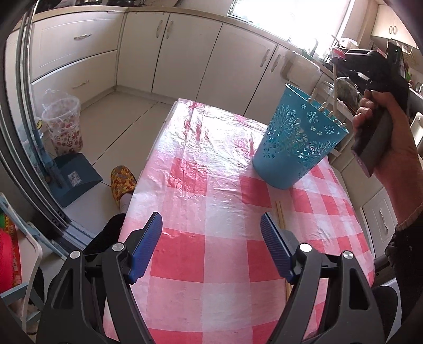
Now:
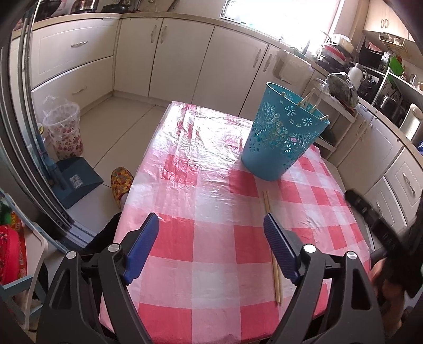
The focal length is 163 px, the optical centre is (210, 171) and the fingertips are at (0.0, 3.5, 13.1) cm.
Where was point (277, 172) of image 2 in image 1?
[291, 180]
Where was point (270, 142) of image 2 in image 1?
[288, 149]
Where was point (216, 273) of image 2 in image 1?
[227, 294]
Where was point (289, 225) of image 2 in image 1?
[302, 238]
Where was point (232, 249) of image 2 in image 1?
[244, 267]
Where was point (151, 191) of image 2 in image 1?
[156, 201]
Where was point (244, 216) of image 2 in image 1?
[257, 229]
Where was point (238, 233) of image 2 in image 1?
[251, 248]
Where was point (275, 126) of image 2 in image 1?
[295, 133]
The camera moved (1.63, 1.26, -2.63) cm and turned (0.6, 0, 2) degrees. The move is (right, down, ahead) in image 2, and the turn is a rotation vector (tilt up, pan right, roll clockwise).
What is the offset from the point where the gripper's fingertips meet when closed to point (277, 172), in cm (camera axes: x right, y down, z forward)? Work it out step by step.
Match in image 1: (291, 180)
Lens distortion: too large to triangulate
Estimated depth ≈ 28.5 cm
Right of the camera ≈ 12.6 cm
Down from the camera ≈ 0.1 cm
Offset = (right, down, depth) - fingertips = (12.6, 0.1, 28.5) - (0.0, 3.5, 13.1) = (12.6, -3.4, 15.4) cm
Is that point where the fingertips would close? no
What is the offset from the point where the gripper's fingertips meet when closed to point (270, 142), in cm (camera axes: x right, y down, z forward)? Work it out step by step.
Match in image 1: (288, 149)
Lens distortion: too large to triangulate
Estimated depth ≈ 24.8 cm
Right of the camera ≈ 9.8 cm
Down from the camera ≈ -4.7 cm
Offset = (right, down, depth) - fingertips = (9.8, -4.7, 24.8) - (0.0, 3.5, 13.1) = (9.8, -8.2, 11.7) cm
Is that point where the fingertips would close? no
